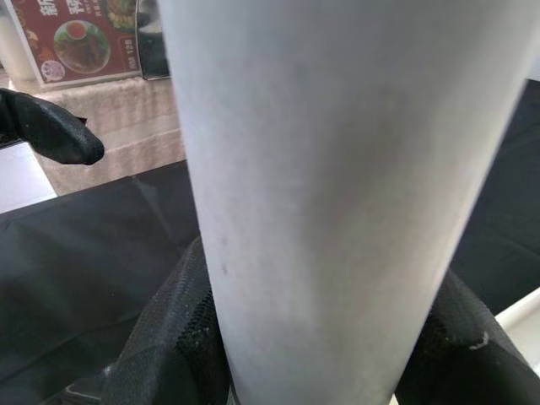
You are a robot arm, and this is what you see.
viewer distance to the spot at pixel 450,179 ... 4.9 cm
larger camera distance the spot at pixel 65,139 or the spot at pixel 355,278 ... the spot at pixel 65,139
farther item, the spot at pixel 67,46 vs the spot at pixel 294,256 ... the spot at pixel 67,46
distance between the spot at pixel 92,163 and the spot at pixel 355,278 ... 17.0 cm
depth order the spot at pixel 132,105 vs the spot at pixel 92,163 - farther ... the spot at pixel 132,105
